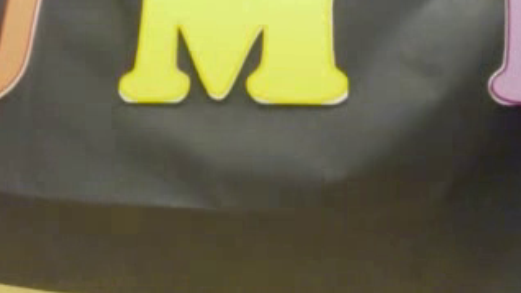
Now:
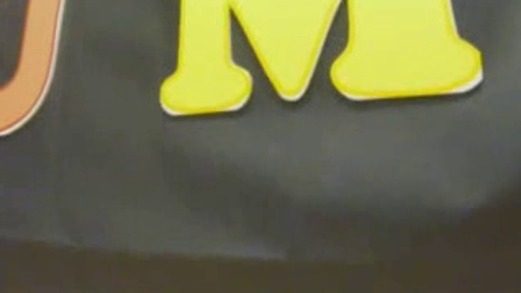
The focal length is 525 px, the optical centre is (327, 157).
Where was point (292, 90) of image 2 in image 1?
[218, 92]
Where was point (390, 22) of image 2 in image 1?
[291, 52]
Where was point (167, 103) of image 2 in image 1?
[124, 93]
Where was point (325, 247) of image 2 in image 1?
[230, 202]
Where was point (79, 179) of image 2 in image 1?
[46, 145]
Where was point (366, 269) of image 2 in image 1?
[257, 218]
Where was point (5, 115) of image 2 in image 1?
out of view
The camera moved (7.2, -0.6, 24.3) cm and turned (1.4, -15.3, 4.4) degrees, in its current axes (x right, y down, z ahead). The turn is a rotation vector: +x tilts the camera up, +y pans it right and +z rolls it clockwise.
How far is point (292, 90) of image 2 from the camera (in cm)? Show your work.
Match in image 1: (218, 92)
Lens distortion: too large to triangulate
Depth ~ 53.2 cm
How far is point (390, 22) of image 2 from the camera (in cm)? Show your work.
Match in image 1: (291, 52)
Lens distortion: too large to triangulate
Depth ~ 50.5 cm
